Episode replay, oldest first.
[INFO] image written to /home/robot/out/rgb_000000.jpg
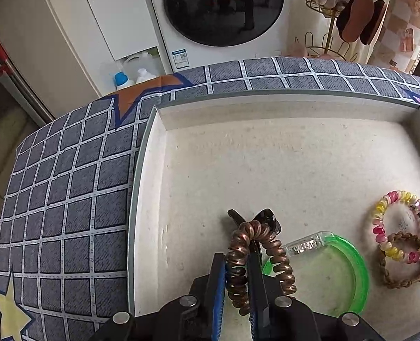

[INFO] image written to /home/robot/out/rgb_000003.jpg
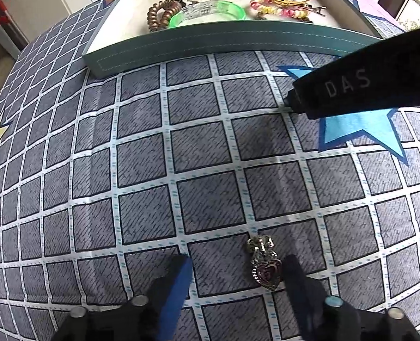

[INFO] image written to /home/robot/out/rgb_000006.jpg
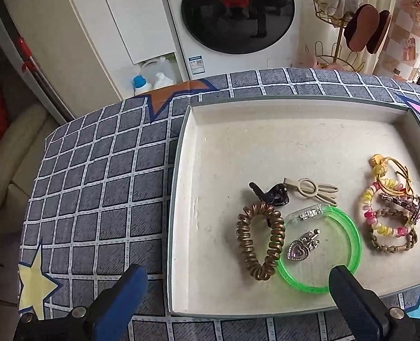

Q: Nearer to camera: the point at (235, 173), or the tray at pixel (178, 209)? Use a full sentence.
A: Comparing the point at (235, 173) with the tray at pixel (178, 209), the nearer to the camera is the tray at pixel (178, 209).
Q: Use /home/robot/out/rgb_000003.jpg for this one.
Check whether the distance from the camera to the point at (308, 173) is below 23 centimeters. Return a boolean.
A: true
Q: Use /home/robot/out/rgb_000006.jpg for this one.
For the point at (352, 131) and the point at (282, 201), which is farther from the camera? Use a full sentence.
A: In terms of distance to the camera, between the point at (352, 131) and the point at (282, 201) the larger belongs to the point at (352, 131).
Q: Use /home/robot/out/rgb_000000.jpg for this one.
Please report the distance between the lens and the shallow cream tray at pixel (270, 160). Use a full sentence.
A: Along the camera's viewing axis, the shallow cream tray at pixel (270, 160) is 17.5 centimeters out.
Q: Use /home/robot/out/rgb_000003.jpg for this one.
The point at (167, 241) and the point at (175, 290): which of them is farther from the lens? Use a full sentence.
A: Checking the point at (167, 241) against the point at (175, 290), the farther from the camera turns out to be the point at (167, 241).
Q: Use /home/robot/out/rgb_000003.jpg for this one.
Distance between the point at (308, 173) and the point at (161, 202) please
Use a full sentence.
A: The segment joining the point at (308, 173) and the point at (161, 202) has a length of 8.5 centimeters.
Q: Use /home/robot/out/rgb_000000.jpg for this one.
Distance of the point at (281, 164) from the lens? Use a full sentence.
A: The distance from the camera to the point at (281, 164) is 17.1 centimeters.
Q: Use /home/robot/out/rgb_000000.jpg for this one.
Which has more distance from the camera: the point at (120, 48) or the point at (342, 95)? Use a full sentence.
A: Out of the point at (342, 95) and the point at (120, 48), the one further from the camera is the point at (120, 48).
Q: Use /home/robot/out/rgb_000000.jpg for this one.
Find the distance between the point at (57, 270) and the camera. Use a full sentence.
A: The camera sees the point at (57, 270) at a depth of 16.0 centimeters.
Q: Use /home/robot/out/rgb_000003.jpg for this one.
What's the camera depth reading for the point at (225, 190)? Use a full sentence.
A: The point at (225, 190) lies at roughly 11.8 centimeters from the camera.
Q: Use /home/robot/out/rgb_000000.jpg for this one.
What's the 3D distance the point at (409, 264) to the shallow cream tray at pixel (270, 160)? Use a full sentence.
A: The real-world distance between the point at (409, 264) and the shallow cream tray at pixel (270, 160) is approximately 14.8 centimeters.
